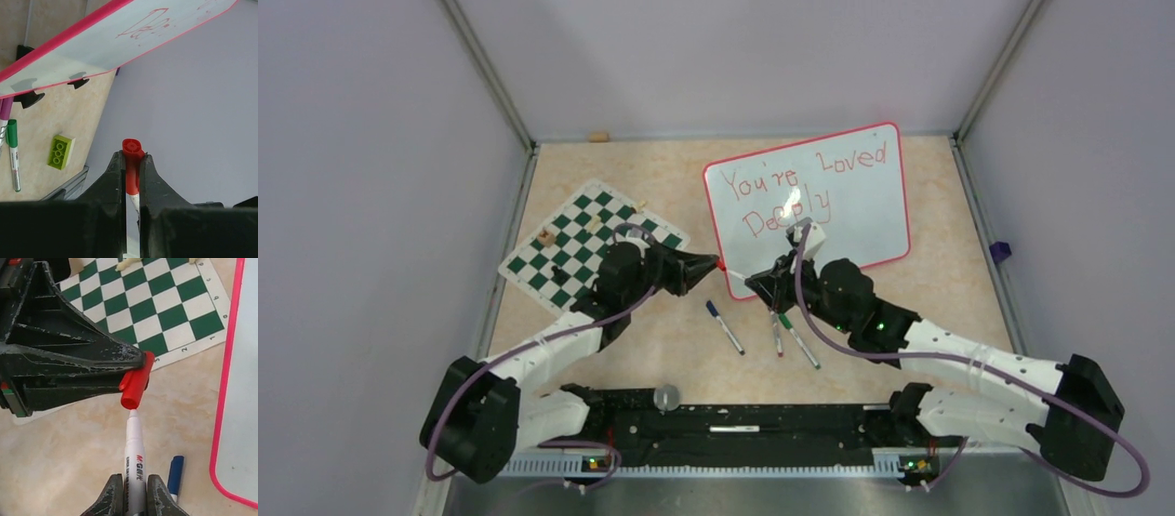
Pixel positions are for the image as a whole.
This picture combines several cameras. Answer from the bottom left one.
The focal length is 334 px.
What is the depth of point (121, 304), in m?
0.497
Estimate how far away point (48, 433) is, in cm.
44.6
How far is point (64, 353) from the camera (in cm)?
20.1
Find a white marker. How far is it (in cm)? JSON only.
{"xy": [135, 451], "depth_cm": 14.7}
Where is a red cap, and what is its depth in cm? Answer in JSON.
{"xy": [136, 379], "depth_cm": 19.2}
